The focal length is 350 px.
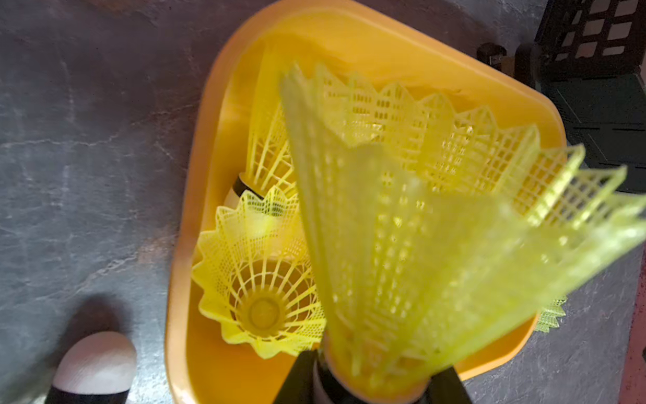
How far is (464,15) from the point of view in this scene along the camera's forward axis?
9.60 inches

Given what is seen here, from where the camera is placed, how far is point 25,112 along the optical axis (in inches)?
5.69

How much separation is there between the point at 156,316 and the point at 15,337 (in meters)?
0.05

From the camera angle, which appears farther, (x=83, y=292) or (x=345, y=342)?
(x=83, y=292)

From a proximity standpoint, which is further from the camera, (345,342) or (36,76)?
(36,76)

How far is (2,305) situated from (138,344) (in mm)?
51

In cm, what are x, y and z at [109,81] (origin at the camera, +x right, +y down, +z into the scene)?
(-8.6, -4.7, 15.4)

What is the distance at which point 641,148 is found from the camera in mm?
299

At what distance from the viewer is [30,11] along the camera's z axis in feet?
0.45

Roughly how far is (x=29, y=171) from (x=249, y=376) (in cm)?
11.5

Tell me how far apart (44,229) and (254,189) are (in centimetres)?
7.9

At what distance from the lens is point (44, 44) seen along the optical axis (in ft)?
0.47

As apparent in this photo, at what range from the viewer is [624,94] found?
0.24m

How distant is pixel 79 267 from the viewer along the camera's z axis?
16.3cm

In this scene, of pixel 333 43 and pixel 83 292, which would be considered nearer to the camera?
pixel 333 43

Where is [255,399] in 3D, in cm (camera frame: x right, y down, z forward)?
(-2.6, 7.4, 15.7)

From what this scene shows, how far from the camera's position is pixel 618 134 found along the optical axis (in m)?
0.29
